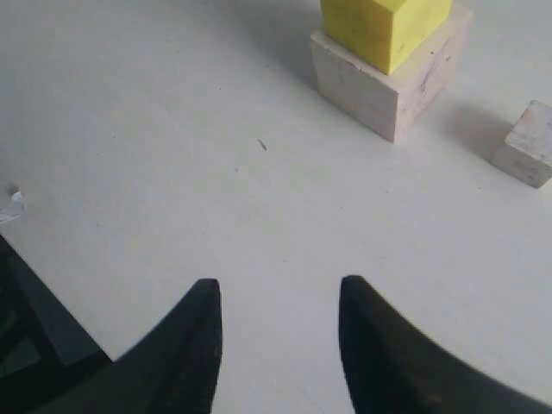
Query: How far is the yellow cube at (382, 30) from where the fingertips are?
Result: 195 mm
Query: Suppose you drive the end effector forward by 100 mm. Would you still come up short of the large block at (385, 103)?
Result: Yes
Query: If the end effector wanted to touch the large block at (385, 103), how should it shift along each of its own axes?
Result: Right 81 mm / up 26 mm / forward 206 mm
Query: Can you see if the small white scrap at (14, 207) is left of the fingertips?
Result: Yes
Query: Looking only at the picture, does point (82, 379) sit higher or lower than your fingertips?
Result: Lower
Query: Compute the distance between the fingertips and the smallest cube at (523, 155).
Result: 247 mm
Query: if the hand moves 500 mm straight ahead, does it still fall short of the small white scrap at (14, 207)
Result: No
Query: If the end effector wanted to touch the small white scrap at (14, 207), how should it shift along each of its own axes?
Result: Left 252 mm / down 88 mm / forward 289 mm
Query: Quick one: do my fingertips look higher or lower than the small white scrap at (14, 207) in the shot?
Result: Lower
